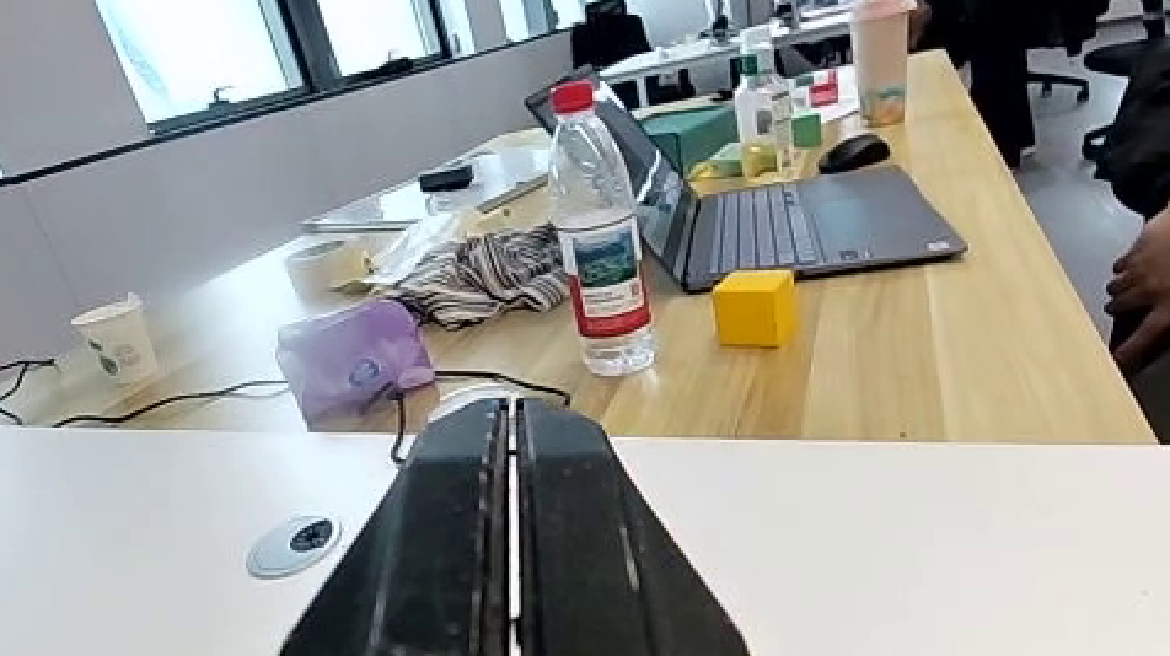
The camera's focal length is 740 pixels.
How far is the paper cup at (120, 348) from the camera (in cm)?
83.4
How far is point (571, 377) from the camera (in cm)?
63.0
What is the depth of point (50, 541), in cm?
54.2
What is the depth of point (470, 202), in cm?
137.1
